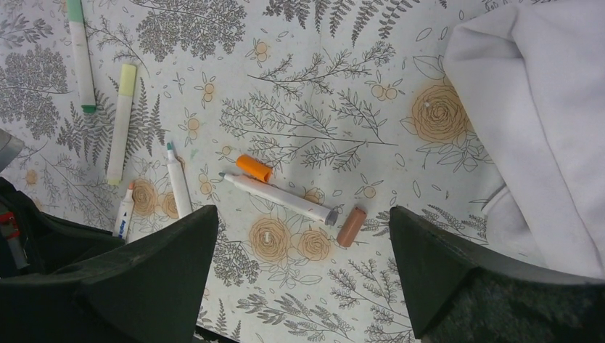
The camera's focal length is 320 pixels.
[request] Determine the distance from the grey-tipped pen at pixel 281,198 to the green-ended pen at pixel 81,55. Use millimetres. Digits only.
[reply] 264
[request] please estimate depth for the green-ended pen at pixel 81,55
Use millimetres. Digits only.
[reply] 326
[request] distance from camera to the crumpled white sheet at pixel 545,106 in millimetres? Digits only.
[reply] 185
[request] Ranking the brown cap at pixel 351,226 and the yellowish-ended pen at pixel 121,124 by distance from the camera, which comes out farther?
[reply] yellowish-ended pen
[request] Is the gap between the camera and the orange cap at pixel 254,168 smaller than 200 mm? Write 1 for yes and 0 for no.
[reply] 0
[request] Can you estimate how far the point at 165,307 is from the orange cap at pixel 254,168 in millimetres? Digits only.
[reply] 178
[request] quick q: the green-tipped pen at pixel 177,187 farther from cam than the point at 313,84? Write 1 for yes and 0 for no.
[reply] 1
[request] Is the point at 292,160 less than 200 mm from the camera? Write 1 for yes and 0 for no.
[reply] 0
